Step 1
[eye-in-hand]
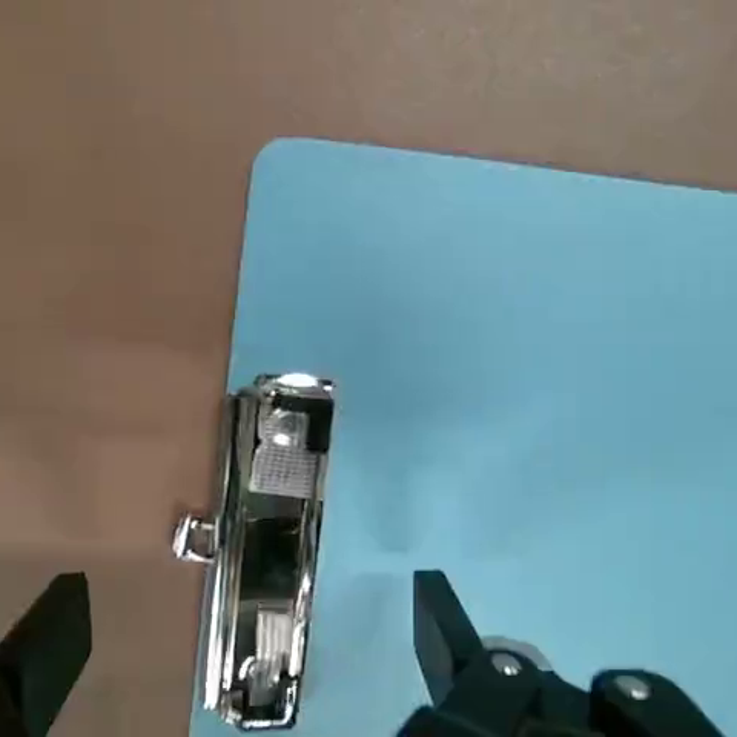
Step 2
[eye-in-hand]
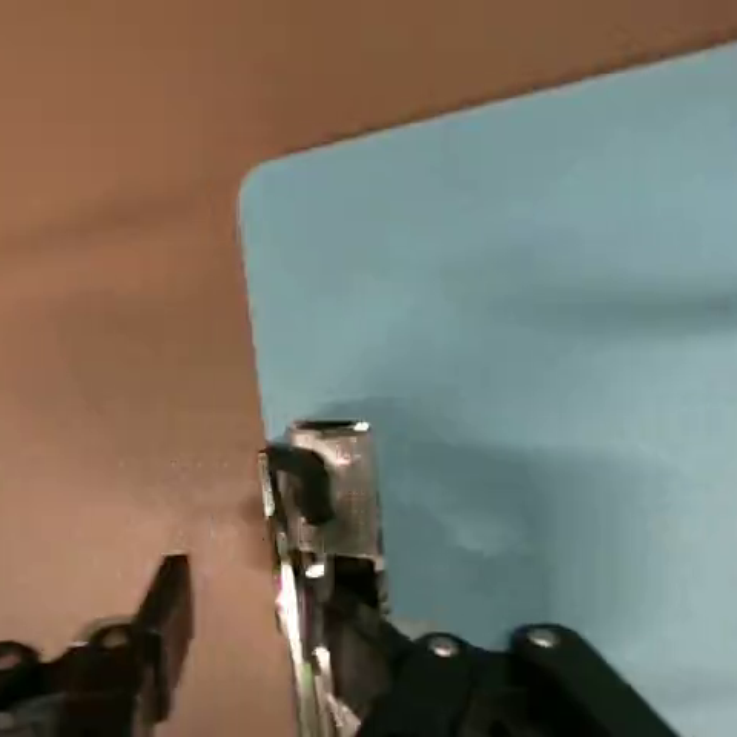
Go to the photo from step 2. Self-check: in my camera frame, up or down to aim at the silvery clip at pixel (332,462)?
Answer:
Up
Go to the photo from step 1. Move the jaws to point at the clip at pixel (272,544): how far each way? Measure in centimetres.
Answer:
Right 0.4 centimeters and up 1.0 centimeters
